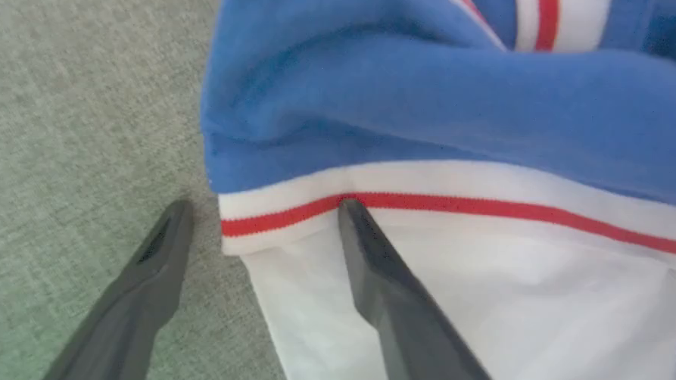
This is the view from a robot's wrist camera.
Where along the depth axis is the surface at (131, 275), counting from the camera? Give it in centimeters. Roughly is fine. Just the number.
7

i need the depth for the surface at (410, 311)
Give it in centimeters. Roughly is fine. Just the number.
8

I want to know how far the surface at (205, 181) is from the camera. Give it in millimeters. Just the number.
86

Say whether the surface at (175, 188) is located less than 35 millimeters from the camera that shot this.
no

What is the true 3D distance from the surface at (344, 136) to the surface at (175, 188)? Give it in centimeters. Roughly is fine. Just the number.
4

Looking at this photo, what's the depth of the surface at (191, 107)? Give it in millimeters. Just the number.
84

